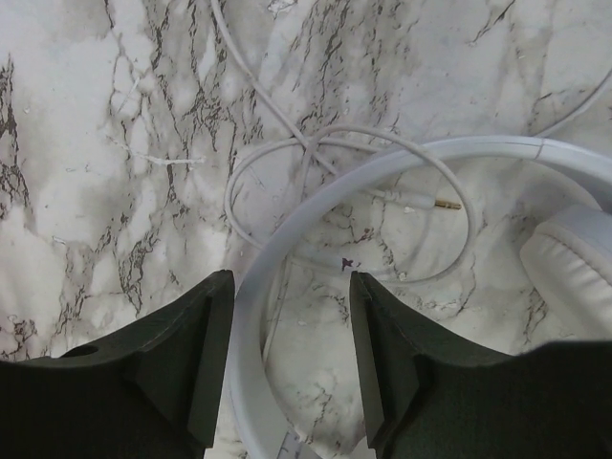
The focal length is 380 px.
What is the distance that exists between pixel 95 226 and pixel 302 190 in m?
0.100

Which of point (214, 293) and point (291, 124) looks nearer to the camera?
point (214, 293)

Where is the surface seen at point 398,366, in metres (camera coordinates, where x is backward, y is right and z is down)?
(-0.072, 0.017, 0.026)

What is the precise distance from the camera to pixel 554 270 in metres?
0.131

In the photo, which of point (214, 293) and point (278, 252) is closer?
point (214, 293)

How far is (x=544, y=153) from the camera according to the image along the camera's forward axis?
0.121 meters

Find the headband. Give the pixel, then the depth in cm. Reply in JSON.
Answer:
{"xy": [497, 147], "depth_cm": 12.2}

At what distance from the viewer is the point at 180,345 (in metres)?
0.087

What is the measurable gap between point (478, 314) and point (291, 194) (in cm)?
11.2

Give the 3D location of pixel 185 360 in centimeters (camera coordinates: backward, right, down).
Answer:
(-9.0, -3.0, 3.1)

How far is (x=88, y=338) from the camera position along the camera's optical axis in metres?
0.193

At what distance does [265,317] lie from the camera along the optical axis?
7.45 inches

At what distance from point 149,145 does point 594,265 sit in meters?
0.175

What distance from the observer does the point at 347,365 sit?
0.647ft

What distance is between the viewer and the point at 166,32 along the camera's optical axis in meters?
0.152

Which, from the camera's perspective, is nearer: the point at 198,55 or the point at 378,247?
the point at 198,55

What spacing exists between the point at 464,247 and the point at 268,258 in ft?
0.313

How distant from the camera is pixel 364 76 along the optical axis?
0.515ft
